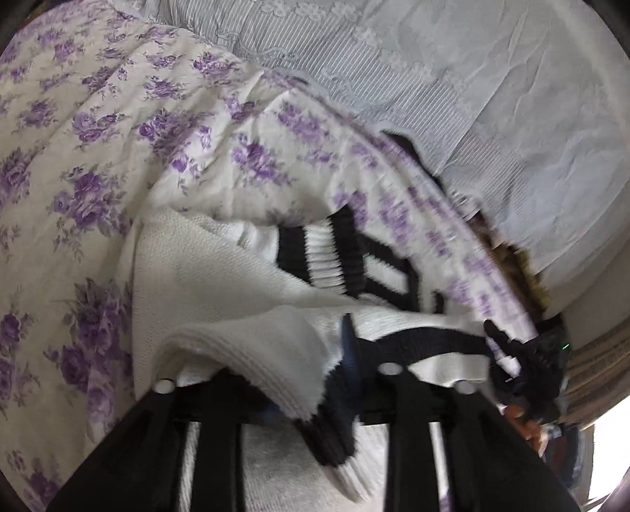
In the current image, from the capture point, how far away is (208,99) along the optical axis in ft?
0.66

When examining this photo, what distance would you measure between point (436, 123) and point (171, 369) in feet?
1.76

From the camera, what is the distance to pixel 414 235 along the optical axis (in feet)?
1.02

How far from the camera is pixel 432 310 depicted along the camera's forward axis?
0.26 m

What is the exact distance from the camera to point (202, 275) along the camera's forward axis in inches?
4.47

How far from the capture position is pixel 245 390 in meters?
0.07

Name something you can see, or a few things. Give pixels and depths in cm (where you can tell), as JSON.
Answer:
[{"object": "cream bedspread", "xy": [85, 147]}, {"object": "white knit sweater", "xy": [219, 274], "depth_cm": 11.9}]

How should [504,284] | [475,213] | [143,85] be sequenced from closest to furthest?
[143,85]
[504,284]
[475,213]

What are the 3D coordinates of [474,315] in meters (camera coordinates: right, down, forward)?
(0.253, 0.092, 0.332)

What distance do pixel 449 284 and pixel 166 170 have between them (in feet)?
1.16

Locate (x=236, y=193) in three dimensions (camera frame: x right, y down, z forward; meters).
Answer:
(-0.056, -0.046, 0.172)

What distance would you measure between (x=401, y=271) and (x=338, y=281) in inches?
4.52

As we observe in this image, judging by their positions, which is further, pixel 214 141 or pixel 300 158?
pixel 300 158

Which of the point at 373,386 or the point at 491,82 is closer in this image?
the point at 373,386

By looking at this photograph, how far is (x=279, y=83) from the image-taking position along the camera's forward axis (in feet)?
0.92

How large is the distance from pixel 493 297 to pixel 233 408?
1.609 feet

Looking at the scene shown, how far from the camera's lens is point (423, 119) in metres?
0.40

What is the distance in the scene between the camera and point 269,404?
6.9cm
